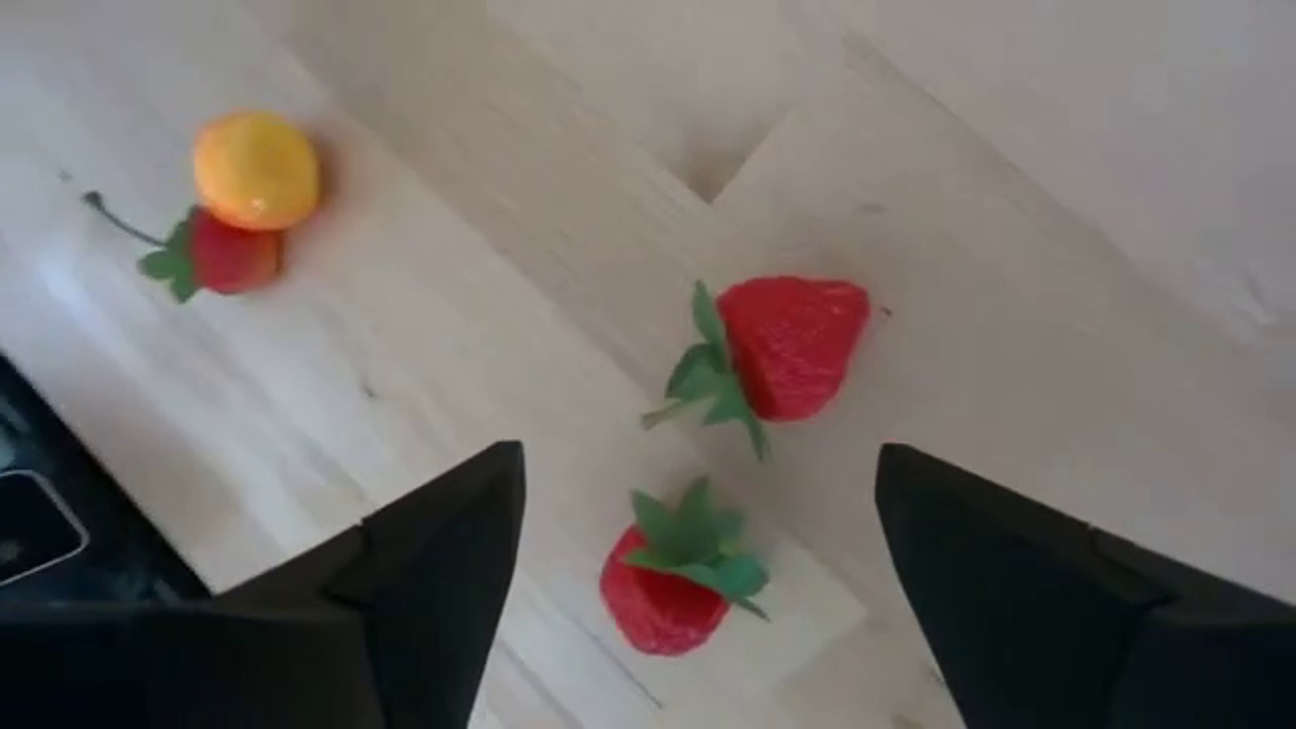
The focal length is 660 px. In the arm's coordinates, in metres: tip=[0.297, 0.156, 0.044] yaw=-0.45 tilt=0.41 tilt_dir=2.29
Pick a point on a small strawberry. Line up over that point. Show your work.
Small strawberry: pixel (677, 568)
Going straight down, the gripper lands at: (750, 422)
Error right in the picture ≈ -0.014 m
Error up in the picture ≈ -0.035 m
Picture right, in the arm's axes = (cos(yaw), sin(yaw)) = (cos(-0.45), sin(-0.45)) = (0.900, -0.435)
Picture up, in the arm's axes = (-sin(yaw), cos(yaw)) = (0.435, 0.900)
Move = error right * picture right + error up * picture up = -0.014 * (0.900, -0.435) + (-0.035) * (0.435, 0.900) = (-0.028, -0.025) m
New position = tip + move = (0.297, 0.156) + (-0.028, -0.025) = (0.269, 0.131) m
Distance to move = sqrt((-0.028)^2 + (-0.025)^2) = 0.038 m
Already lined up (within 0.02 m)? 0.038 >= 0.02, so no
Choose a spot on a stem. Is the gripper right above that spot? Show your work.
Stem: pixel (92, 199)
Going straight down, the gripper lands at: (750, 422)
Error right in the picture ≈ -0.241 m
Error up in the picture ≈ 0.049 m
Picture right, in the arm's axes = (cos(yaw), sin(yaw)) = (cos(-0.45), sin(-0.45)) = (0.900, -0.435)
Picture up, in the arm's axes = (-sin(yaw), cos(yaw)) = (0.435, 0.900)
Move = error right * picture right + error up * picture up = -0.241 * (0.900, -0.435) + 0.049 * (0.435, 0.900) = (-0.196, 0.149) m
New position = tip + move = (0.297, 0.156) + (-0.196, 0.149) = (0.101, 0.305) m
Distance to move = sqrt((-0.196)^2 + 0.149^2) = 0.246 m
Lined up (within 0.02 m)? 0.246 >= 0.02, so no
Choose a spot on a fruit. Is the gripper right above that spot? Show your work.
Fruit: pixel (254, 152)
Going straight down, the gripper lands at: (750, 422)
Error right in the picture ≈ -0.134 m
Error up in the picture ≈ 0.059 m
Picture right, in the arm's axes = (cos(yaw), sin(yaw)) = (cos(-0.45), sin(-0.45)) = (0.900, -0.435)
Picture up, in the arm's axes = (-sin(yaw), cos(yaw)) = (0.435, 0.900)
Move = error right * picture right + error up * picture up = -0.134 * (0.900, -0.435) + 0.059 * (0.435, 0.900) = (-0.095, 0.111) m
New position = tip + move = (0.297, 0.156) + (-0.095, 0.111) = (0.202, 0.267) m
Distance to move = sqrt((-0.095)^2 + 0.111^2) = 0.146 m
Lined up (within 0.02 m)? 0.146 >= 0.02, so no
